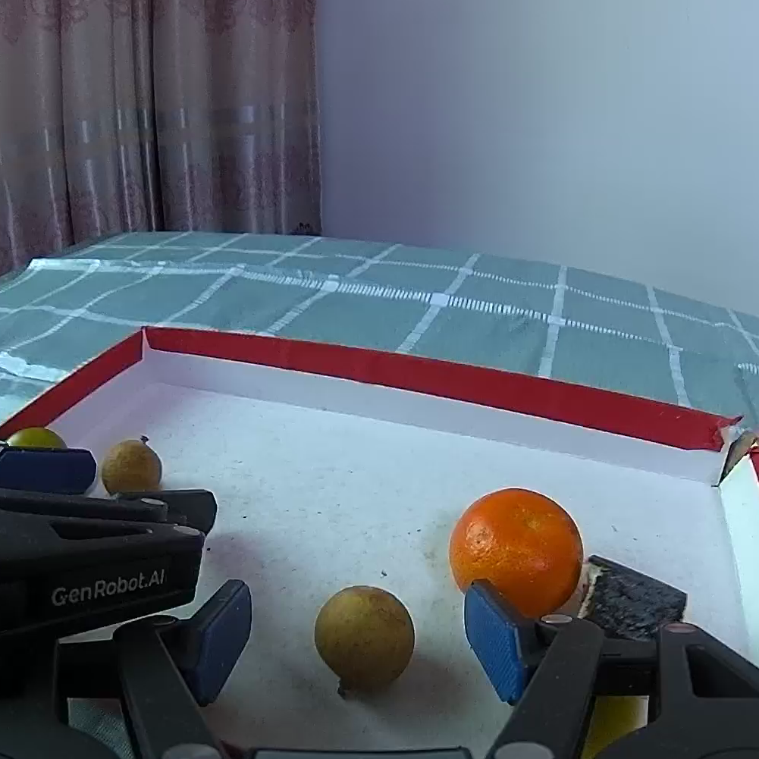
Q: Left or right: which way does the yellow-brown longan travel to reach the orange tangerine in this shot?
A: right
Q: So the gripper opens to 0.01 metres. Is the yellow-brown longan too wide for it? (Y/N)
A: Y
